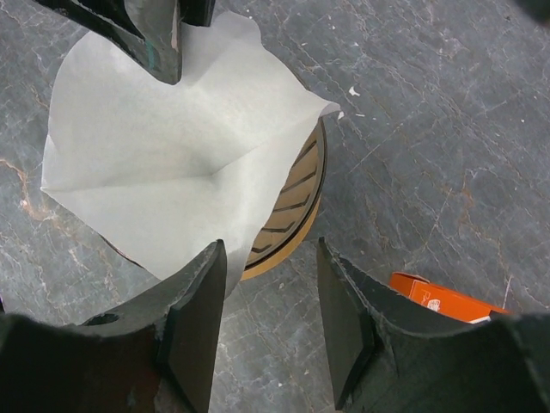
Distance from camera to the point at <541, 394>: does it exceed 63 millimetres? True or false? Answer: False
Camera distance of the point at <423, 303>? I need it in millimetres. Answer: Approximately 258 millimetres
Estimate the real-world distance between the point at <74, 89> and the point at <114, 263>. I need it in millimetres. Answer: Approximately 196 millimetres
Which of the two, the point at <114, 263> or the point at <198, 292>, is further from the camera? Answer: The point at <114, 263>
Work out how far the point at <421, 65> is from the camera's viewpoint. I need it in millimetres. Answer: Approximately 339 millimetres
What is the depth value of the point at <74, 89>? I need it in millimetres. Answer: Approximately 153 millimetres
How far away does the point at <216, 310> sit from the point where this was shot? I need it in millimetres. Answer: Approximately 119 millimetres
